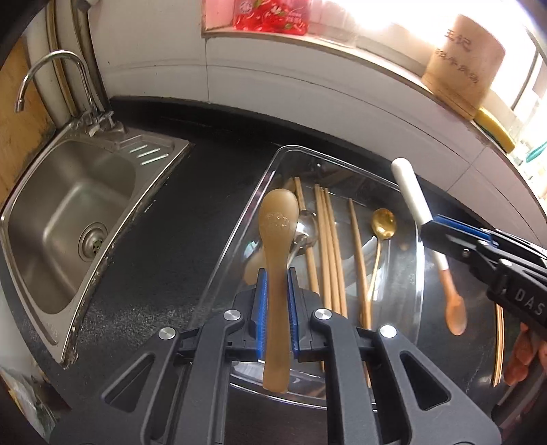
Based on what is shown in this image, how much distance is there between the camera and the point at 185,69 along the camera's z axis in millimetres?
260

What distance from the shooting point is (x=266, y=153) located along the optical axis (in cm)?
31.1

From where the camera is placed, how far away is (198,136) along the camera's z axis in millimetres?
320

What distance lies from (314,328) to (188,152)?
1.011 feet

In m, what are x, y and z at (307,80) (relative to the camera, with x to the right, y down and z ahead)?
(0.045, -0.189, 0.234)

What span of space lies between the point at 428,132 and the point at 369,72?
0.386 feet

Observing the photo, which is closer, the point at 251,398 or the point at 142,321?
the point at 251,398

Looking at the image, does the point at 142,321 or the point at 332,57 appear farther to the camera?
the point at 332,57

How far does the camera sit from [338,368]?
0.050 m

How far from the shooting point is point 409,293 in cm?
19.2

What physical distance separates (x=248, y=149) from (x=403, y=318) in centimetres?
31.6

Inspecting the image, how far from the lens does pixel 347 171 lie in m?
0.259

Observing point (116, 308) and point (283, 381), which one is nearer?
point (283, 381)

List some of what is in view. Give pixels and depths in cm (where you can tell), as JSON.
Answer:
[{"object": "faucet", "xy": [61, 54]}, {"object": "translucent brown spoon", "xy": [275, 219], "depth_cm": 12.2}, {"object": "steel spoon", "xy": [306, 223], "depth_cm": 24.1}, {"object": "clear plastic tray", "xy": [260, 192]}, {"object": "gold spoon", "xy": [385, 223], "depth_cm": 25.0}, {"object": "black counter", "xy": [171, 257], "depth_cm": 21.4}]

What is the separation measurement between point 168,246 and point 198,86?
26.7 centimetres

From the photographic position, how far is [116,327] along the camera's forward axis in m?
0.161

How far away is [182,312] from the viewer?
18.6 cm

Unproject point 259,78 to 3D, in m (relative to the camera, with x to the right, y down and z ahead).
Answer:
(-0.021, -0.206, 0.251)
